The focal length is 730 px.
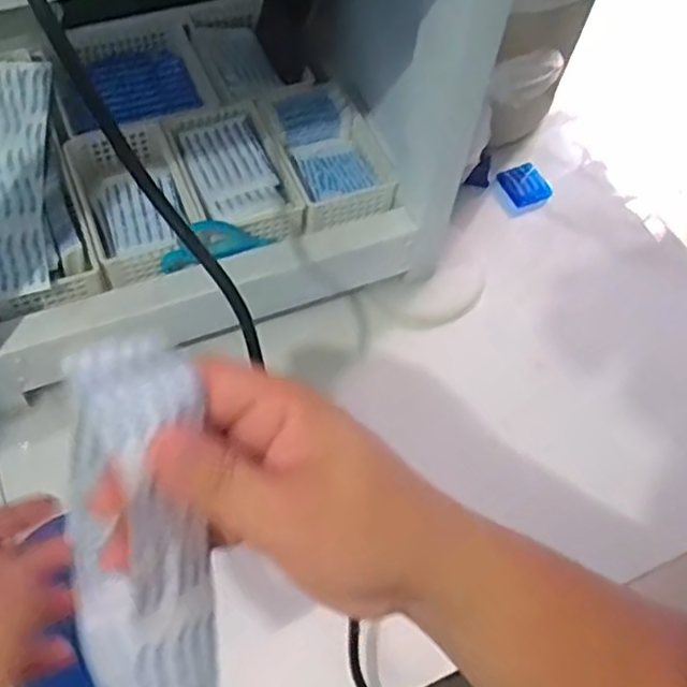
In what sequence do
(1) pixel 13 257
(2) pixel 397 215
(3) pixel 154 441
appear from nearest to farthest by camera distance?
(3) pixel 154 441, (1) pixel 13 257, (2) pixel 397 215

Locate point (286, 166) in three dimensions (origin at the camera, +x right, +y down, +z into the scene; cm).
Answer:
(-4.3, -13.3, 55.0)

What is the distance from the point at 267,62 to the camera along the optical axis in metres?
0.63

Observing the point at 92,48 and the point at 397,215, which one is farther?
the point at 92,48

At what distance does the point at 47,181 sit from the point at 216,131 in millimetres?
132

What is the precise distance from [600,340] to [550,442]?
0.11 metres

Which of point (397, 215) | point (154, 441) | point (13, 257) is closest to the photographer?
point (154, 441)

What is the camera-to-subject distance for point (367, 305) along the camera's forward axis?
23.64 inches

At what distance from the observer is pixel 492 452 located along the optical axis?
565mm

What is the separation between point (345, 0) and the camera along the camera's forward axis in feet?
1.80

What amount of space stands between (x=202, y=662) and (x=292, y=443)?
11.1 cm

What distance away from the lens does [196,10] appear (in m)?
0.63

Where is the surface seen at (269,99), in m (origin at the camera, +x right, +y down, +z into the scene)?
(-0.059, -0.197, 0.587)

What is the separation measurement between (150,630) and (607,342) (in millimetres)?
451

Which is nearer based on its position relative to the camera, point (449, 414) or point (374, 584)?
point (374, 584)

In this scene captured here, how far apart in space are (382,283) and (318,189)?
9.7 centimetres

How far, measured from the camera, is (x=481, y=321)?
0.60 meters

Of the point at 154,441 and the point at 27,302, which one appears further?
the point at 27,302

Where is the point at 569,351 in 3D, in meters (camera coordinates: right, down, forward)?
(0.187, 0.007, 0.602)

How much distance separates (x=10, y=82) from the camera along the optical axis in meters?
0.57

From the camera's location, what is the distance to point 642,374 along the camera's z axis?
595 millimetres

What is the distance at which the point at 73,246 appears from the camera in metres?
0.50

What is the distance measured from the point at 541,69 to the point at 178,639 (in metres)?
0.49
